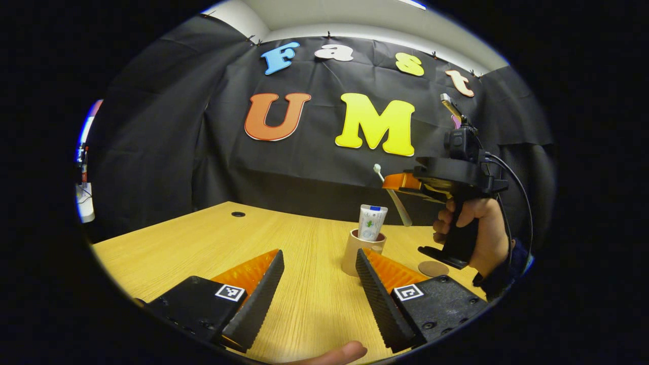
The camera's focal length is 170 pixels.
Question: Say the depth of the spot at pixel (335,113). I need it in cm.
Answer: 61.3

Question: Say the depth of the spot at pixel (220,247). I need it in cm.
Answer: 27.1

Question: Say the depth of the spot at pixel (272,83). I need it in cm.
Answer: 61.8

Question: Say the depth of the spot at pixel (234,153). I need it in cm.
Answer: 60.4

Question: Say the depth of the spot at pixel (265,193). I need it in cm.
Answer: 63.1

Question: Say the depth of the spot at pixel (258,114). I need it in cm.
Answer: 61.3

